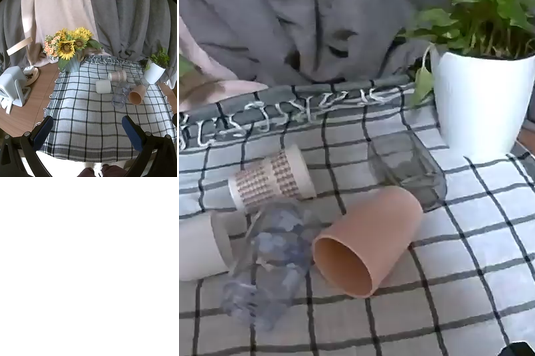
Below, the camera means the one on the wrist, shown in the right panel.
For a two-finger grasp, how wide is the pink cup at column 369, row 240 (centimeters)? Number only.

6.8

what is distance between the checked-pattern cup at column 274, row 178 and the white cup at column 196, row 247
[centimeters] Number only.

12.3

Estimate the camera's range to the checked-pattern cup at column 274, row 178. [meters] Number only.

0.465

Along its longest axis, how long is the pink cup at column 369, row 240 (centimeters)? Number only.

12.2

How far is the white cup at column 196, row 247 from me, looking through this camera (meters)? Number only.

0.405

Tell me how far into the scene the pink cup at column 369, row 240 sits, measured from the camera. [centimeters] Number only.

36.7

